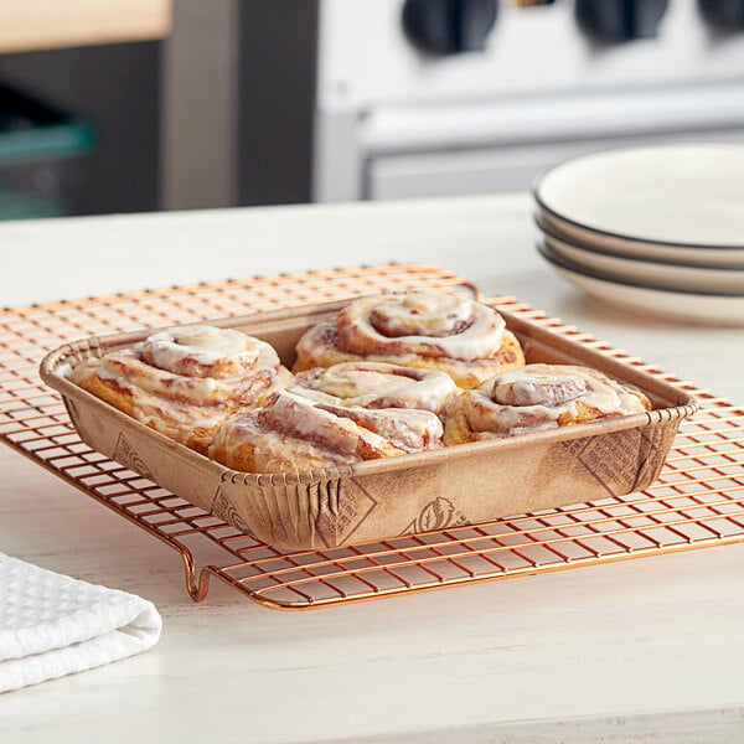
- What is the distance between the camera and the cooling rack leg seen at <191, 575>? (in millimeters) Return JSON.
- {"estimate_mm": 949}
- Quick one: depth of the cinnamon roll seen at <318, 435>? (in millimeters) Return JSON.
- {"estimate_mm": 940}
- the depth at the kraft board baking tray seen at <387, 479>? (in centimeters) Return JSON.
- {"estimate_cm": 92.8}
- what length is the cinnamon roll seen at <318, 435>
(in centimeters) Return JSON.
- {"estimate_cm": 8.6}
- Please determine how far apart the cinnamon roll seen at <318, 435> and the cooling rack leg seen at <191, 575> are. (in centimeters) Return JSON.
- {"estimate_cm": 7.2}
